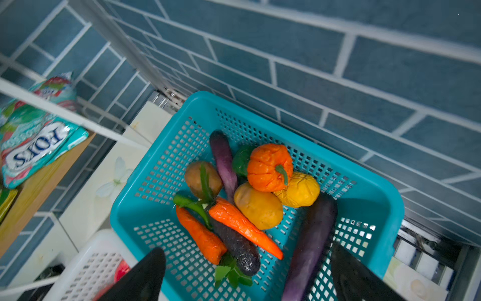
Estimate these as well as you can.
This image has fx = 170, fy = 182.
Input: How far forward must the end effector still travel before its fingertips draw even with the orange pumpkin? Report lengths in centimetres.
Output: About 14.4 centimeters
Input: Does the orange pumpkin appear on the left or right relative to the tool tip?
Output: Right
